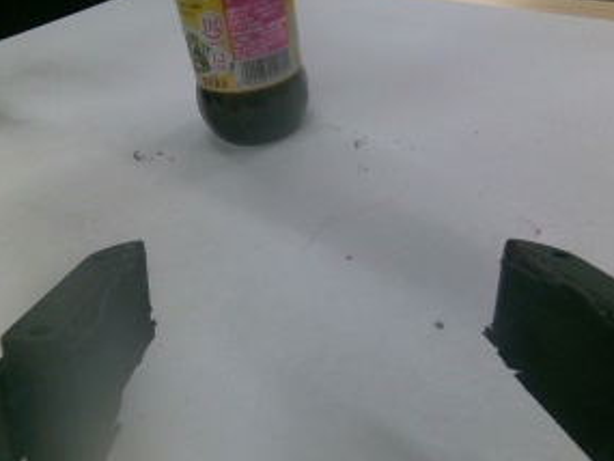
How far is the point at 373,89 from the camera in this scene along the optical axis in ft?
1.005

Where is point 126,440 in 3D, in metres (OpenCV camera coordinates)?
(-0.057, 0.067, 0.144)

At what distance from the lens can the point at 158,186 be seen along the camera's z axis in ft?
0.817

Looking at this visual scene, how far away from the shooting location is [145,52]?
410mm

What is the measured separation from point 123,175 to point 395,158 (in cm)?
15.1

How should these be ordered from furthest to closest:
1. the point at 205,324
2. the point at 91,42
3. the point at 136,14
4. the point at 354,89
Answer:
the point at 136,14 → the point at 91,42 → the point at 354,89 → the point at 205,324

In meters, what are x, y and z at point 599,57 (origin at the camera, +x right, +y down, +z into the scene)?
(0.184, -0.109, 0.306)

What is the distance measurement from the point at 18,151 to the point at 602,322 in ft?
1.084

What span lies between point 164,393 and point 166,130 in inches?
7.43

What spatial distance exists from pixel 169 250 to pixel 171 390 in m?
0.072

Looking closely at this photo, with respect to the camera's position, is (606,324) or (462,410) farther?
(462,410)

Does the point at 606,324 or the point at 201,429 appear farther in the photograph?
the point at 201,429

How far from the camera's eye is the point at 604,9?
412 mm

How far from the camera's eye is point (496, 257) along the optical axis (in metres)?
0.188

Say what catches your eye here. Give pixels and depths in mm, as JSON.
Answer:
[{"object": "bottle", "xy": [246, 52], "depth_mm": 231}]

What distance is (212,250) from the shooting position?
20.6cm

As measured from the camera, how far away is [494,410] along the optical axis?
14.2 cm

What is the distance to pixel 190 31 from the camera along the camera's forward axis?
231 mm
